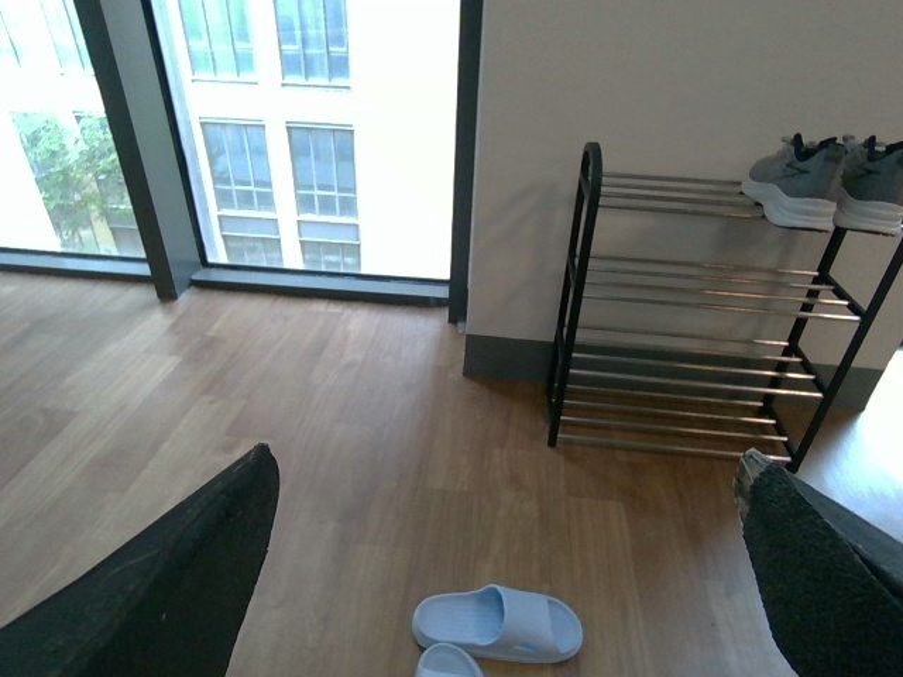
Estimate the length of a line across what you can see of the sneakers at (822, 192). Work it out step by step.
Actual span ~ 11.7 cm
Opposite edges: (820, 229), (825, 138)
Span in the image = sqrt((825 - 820)**2 + (229 - 138)**2) = 91 px
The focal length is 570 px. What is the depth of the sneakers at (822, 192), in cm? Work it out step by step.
Depth = focal length * actual span / span in the image = 570 * 11.7 / 91 = 73.3 cm
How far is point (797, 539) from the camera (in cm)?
8.2
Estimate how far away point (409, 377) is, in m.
1.214
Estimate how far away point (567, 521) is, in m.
0.888
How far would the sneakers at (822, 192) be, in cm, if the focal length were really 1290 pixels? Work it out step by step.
Depth = focal length * actual span / span in the image = 1290 * 11.7 / 91 = 165.9 cm
